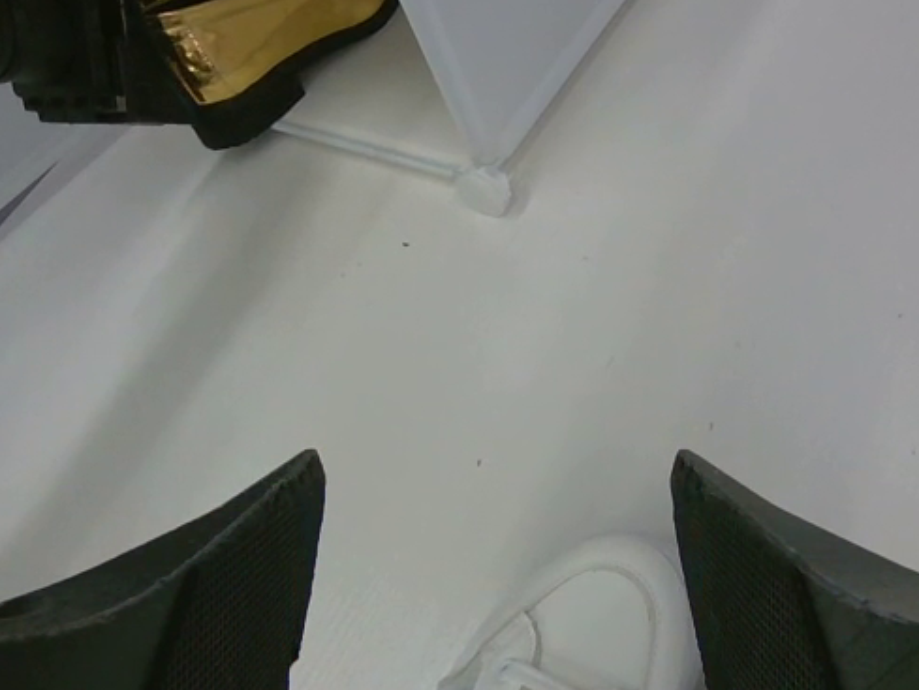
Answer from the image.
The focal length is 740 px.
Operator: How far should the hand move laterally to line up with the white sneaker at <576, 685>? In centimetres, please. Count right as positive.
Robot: 2.8
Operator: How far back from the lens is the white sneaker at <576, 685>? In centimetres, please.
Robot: 26.8
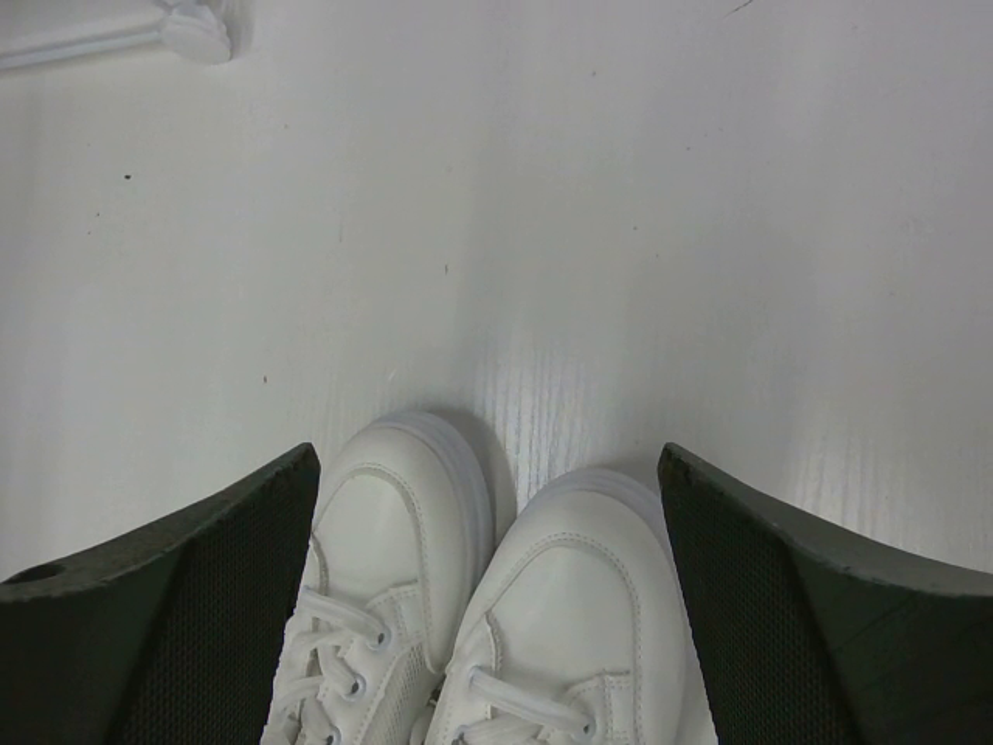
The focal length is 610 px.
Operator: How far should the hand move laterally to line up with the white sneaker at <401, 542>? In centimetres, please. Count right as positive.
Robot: -3.4
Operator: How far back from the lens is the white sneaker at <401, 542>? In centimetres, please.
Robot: 23.3
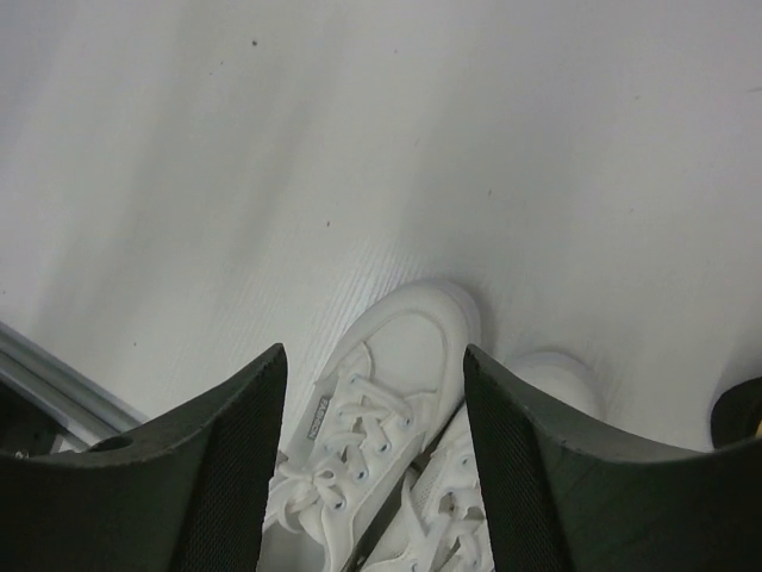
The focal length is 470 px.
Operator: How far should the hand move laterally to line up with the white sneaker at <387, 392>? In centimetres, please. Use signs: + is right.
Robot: 0.7
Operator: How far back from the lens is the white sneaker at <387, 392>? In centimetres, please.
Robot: 26.4
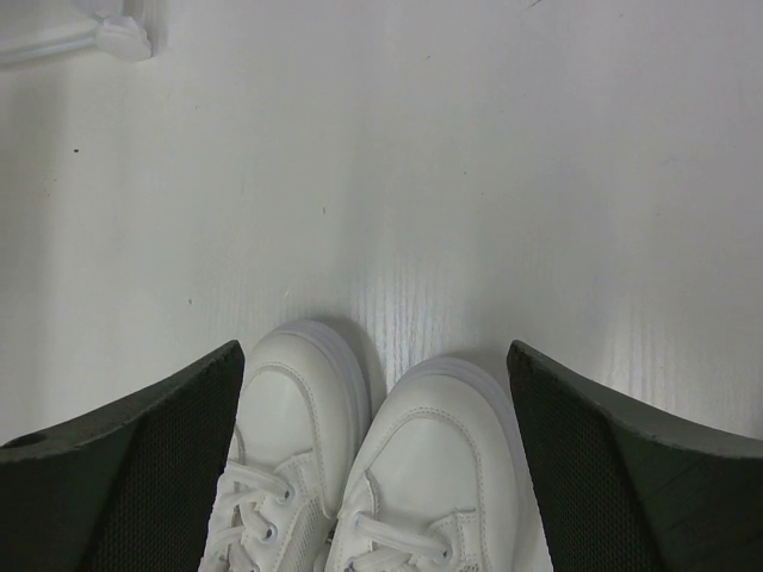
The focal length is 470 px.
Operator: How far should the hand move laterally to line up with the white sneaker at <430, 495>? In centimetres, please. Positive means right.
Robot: 2.5
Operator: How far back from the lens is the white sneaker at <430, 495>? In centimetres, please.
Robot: 20.9
